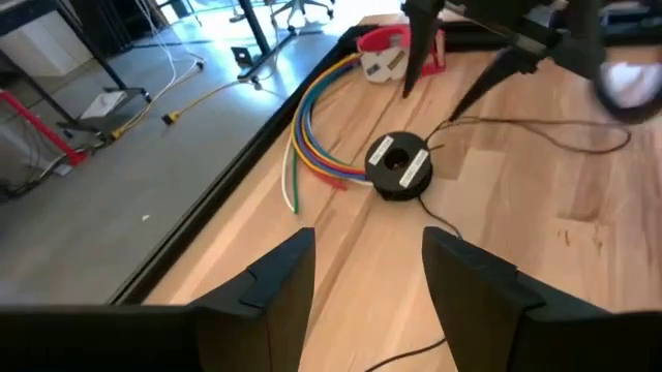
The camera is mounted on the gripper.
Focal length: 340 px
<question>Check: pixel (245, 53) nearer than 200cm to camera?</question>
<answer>nope</answer>
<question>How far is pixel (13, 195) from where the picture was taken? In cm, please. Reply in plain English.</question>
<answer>Along the camera's viewing axis, pixel (13, 195) is 249.5cm out.</answer>
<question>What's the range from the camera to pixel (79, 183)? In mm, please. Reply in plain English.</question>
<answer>In camera coordinates, pixel (79, 183) has a depth of 2346mm.</answer>
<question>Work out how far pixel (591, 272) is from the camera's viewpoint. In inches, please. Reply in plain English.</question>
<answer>The depth of pixel (591, 272) is 10.2in.</answer>
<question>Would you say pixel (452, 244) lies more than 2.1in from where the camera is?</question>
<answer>yep</answer>
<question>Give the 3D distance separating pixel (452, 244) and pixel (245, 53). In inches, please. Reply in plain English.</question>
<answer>The distance of pixel (452, 244) from pixel (245, 53) is about 128.8in.</answer>
